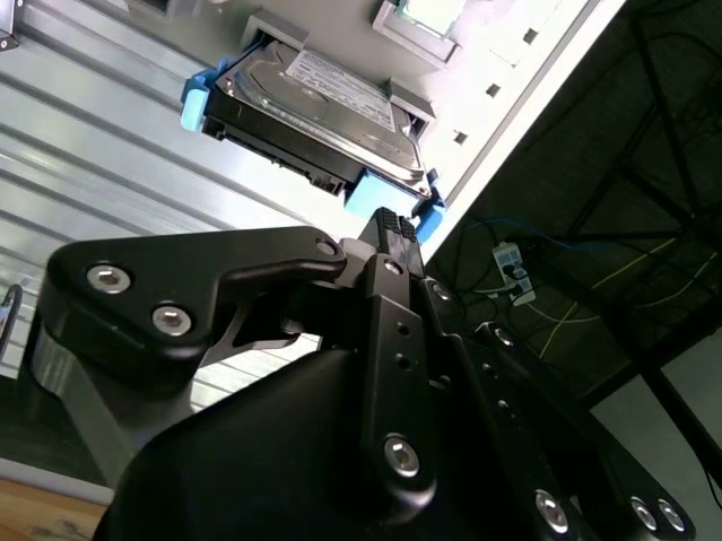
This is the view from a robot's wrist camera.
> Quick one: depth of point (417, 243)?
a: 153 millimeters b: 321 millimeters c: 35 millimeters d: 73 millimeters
a
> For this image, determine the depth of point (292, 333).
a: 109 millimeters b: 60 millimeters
a
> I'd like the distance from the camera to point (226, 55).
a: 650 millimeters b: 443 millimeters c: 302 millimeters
c
